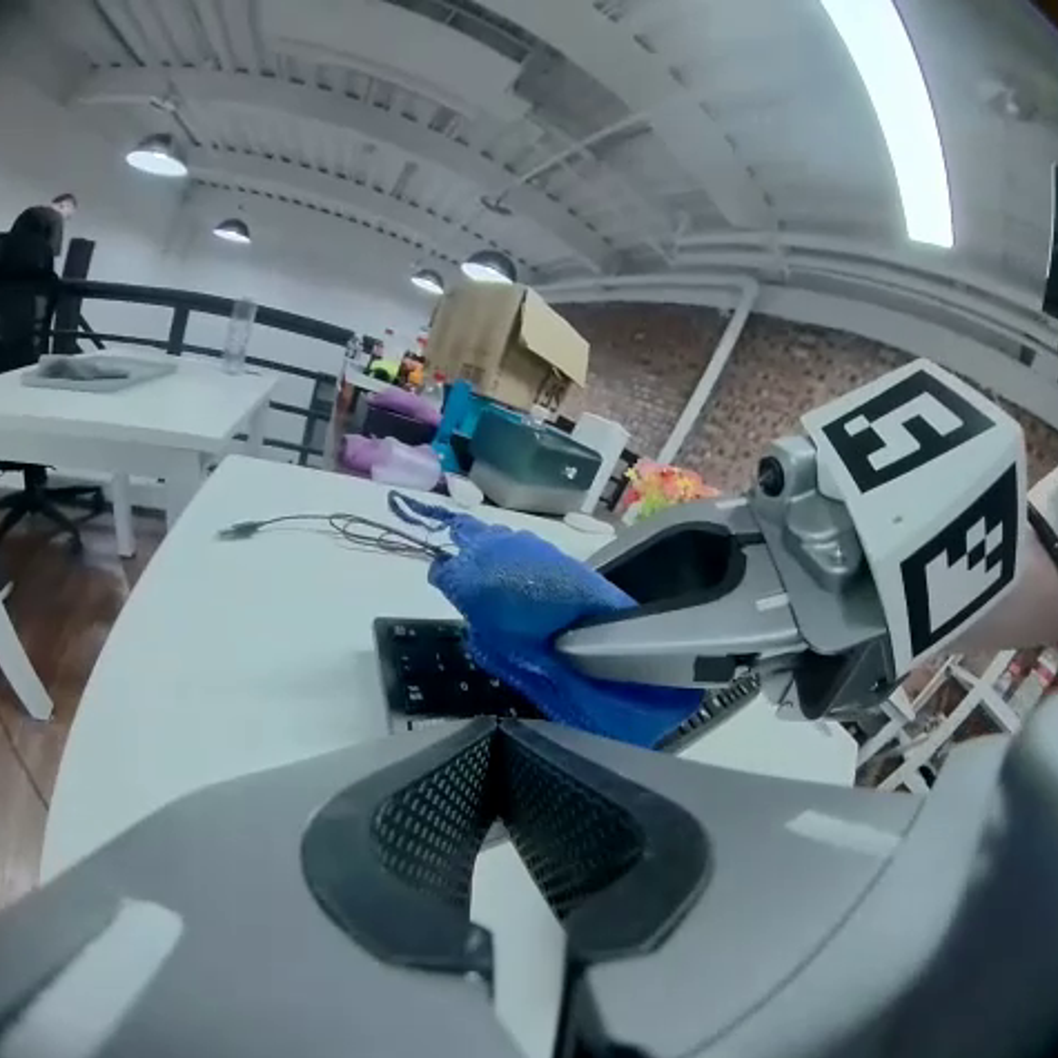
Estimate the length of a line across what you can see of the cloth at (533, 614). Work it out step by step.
Actual size ≈ 6.3 cm
Endpoints: (491, 671), (576, 559)
Apparent size = √((576 − 491)² + (671 − 559)²) = 141 px
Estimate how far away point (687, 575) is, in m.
0.161
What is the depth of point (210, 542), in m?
0.210
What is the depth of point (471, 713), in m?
0.162
